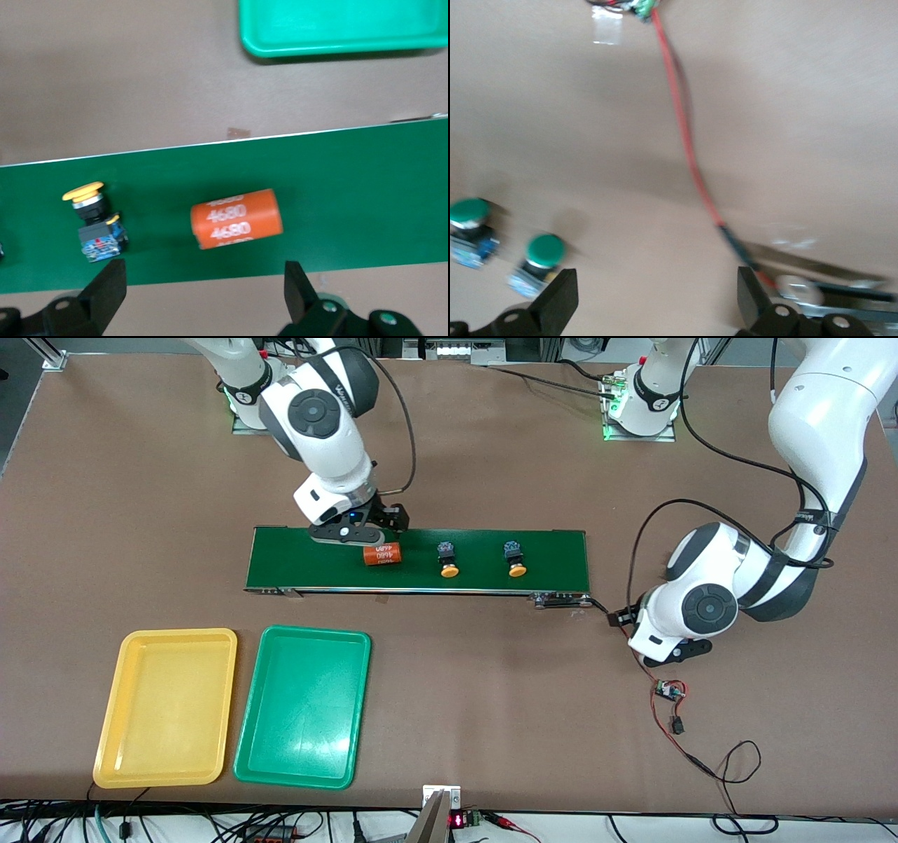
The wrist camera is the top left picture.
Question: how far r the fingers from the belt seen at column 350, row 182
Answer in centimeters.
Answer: Right now, the belt seen at column 350, row 182 is 18.4 centimeters from the gripper tips.

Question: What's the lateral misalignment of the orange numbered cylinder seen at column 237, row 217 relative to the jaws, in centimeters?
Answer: Seen from the wrist camera, the orange numbered cylinder seen at column 237, row 217 is offset from the fingertips by 2.0 centimeters to the right.

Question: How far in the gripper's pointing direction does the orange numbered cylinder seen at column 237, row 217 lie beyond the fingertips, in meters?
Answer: To be level with the orange numbered cylinder seen at column 237, row 217, the gripper must still advance 0.059 meters.

